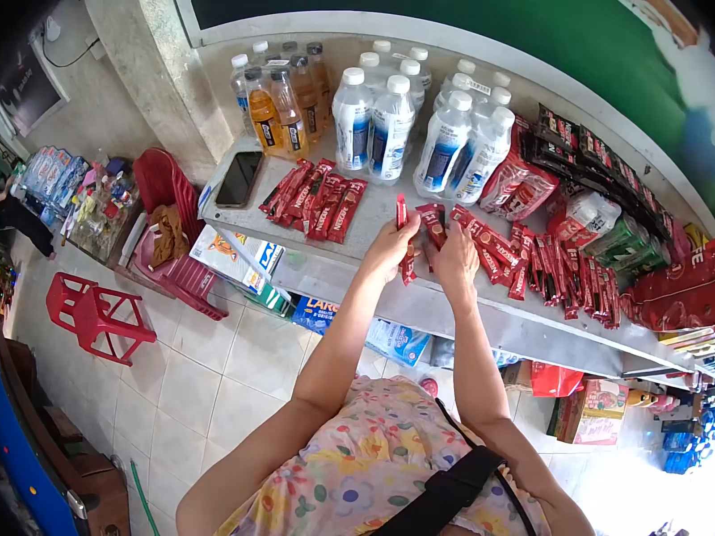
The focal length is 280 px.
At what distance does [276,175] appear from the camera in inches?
20.61

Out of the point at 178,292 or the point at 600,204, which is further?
the point at 178,292

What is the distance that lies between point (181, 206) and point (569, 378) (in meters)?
1.703

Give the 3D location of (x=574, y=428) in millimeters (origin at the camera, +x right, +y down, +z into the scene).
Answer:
(1163, 839, 927)

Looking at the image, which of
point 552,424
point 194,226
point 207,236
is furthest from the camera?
point 552,424

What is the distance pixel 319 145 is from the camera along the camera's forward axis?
1.844 ft

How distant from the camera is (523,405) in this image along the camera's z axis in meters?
1.220

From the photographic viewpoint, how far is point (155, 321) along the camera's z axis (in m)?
1.377

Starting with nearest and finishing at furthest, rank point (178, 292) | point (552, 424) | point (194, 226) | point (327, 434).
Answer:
point (327, 434), point (194, 226), point (178, 292), point (552, 424)

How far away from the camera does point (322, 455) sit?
0.196m

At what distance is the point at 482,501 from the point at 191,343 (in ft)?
5.272

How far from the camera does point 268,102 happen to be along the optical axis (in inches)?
16.60

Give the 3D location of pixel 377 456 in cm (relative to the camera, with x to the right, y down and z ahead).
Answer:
(1.6, 16.5, 19.9)

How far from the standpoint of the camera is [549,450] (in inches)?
45.27

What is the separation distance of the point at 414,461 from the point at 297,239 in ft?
1.266

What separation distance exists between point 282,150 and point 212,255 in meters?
0.438

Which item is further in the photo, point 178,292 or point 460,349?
point 178,292

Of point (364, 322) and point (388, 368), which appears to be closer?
point (364, 322)

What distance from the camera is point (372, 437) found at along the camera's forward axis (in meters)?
0.223

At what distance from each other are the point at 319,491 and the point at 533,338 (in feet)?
3.164

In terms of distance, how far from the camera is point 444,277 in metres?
0.372

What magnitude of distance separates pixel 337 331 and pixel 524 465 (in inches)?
11.36

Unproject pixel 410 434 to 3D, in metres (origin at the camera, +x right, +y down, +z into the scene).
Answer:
(0.054, 0.171, 0.242)
